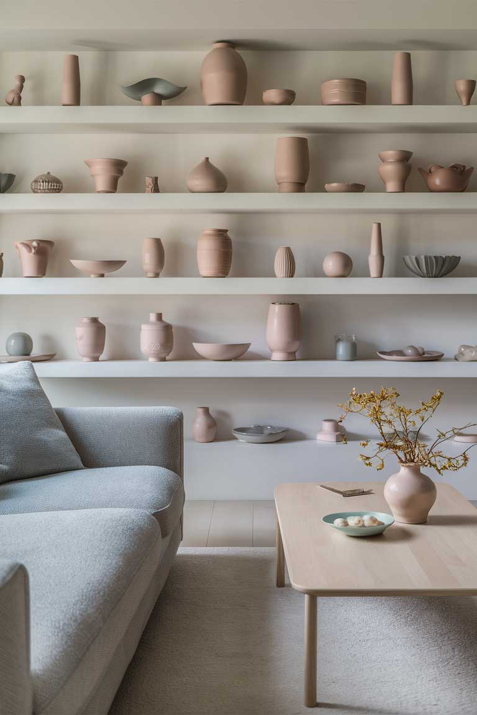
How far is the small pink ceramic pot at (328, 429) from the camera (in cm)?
402.7
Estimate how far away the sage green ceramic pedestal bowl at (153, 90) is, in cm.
389.8
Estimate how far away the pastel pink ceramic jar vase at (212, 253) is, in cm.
393.9
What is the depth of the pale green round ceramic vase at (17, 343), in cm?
403.1
